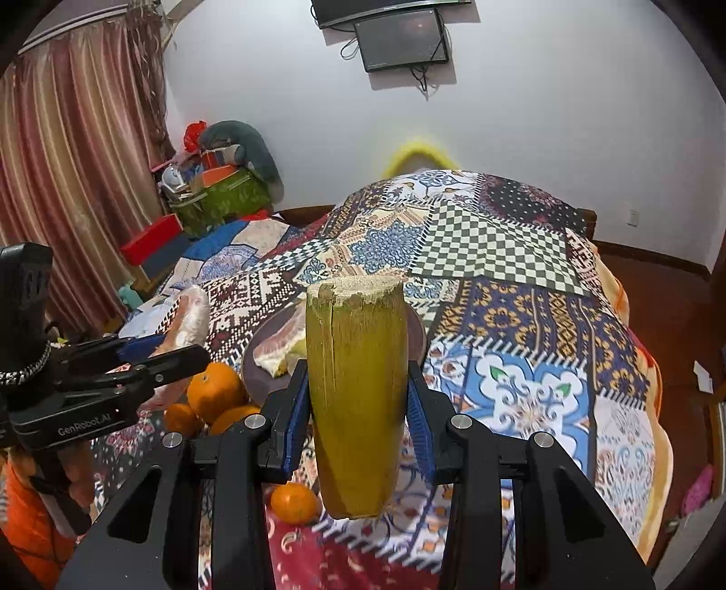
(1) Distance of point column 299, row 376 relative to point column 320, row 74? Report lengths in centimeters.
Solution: 155.6
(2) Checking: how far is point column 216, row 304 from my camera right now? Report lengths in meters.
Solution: 0.400
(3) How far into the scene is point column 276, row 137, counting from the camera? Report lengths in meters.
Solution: 1.422
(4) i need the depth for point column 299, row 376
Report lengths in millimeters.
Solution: 102
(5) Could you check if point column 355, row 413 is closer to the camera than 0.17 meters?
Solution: Yes.
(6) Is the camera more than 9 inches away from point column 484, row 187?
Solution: Yes.
